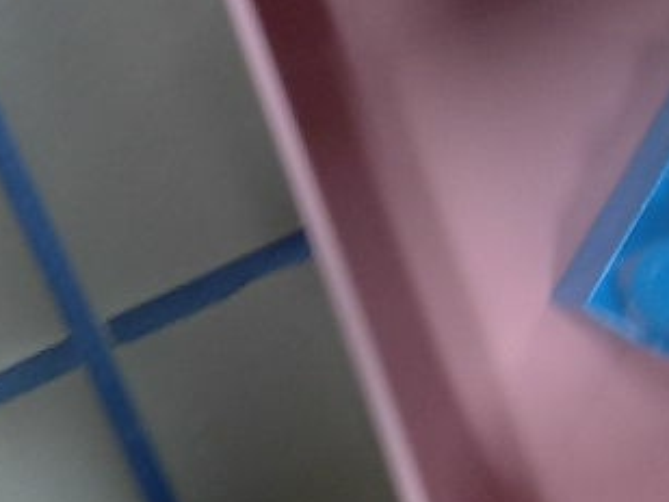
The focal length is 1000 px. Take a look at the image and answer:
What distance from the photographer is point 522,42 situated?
0.32 metres

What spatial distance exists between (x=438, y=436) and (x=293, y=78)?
0.12 metres

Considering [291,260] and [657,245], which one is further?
[291,260]

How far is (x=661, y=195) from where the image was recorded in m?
0.28

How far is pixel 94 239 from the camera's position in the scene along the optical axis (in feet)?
1.00

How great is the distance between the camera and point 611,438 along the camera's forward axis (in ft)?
1.03

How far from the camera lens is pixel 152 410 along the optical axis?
304 mm

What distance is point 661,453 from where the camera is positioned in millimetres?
314

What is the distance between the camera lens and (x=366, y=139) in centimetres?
31.2

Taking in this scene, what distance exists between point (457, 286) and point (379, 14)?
0.09 metres

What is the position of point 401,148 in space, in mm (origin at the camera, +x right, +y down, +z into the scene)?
(20, -31, 313)

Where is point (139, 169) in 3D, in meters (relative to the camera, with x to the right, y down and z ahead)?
(-0.060, -0.025, 0.308)

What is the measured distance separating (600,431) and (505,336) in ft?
0.14

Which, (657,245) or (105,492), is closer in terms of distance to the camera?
(657,245)

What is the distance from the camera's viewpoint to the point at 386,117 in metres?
0.31

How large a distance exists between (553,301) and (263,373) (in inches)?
3.62

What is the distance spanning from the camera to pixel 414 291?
31.1 cm

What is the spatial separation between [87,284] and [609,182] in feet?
0.54

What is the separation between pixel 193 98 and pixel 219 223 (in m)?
0.04

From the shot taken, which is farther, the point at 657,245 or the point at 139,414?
the point at 139,414

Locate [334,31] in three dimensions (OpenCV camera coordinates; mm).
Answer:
(0, -67, 313)
